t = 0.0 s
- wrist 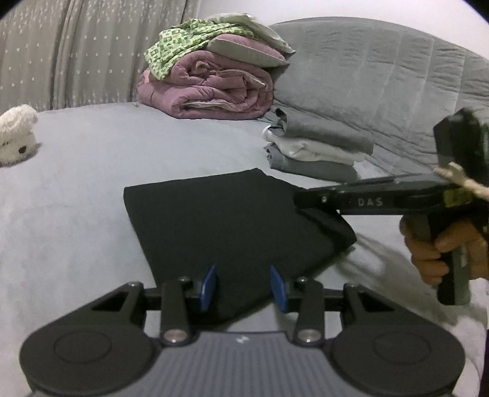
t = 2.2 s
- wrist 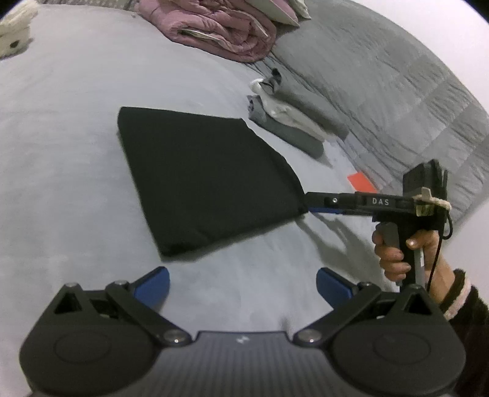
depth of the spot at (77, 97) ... 0.20 meters.
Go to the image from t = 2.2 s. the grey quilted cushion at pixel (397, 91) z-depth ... 0.62 meters.
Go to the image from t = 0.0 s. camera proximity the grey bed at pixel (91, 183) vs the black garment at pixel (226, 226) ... The black garment.
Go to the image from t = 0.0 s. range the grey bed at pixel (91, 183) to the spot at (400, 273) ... 0.42 meters.
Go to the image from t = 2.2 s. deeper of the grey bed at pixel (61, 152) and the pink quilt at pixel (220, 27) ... The pink quilt.
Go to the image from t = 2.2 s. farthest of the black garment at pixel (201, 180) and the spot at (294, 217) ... The spot at (294, 217).
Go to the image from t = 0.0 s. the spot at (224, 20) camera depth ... 0.78 meters.
